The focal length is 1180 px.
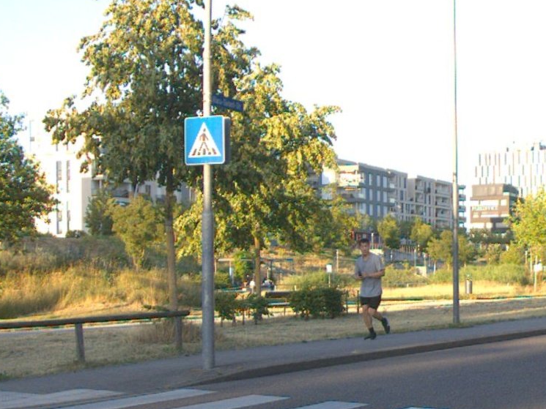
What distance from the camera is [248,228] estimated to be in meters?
33.2

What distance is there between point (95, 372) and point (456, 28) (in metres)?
13.0

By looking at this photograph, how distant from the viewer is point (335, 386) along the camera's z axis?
46.9ft

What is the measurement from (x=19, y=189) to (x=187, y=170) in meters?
24.8

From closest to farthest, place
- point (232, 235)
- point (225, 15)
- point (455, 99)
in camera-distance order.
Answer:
point (225, 15)
point (455, 99)
point (232, 235)

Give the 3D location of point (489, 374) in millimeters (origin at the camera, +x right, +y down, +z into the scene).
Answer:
(2946, 2197, 15835)

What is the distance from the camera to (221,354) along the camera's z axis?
57.4 ft

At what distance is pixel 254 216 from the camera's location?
101 ft

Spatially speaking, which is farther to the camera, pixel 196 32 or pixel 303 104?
pixel 303 104

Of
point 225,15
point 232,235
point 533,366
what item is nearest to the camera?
point 533,366

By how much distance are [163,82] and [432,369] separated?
20.0ft

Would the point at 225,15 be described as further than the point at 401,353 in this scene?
Yes

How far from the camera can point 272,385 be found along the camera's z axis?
14.3 m

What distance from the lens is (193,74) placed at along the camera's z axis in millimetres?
20138

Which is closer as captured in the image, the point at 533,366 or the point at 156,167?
the point at 533,366

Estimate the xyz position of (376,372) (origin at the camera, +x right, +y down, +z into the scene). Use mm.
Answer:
(1420, 2201, 16200)

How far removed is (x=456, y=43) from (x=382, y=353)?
927cm

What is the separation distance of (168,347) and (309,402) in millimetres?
6466

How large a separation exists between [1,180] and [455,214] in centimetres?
2099

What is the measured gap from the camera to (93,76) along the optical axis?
20.3 metres

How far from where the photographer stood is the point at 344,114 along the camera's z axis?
3235cm

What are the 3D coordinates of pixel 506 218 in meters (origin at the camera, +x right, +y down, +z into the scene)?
(15.64, 0.88, 78.40)

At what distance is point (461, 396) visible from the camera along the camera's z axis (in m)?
13.2
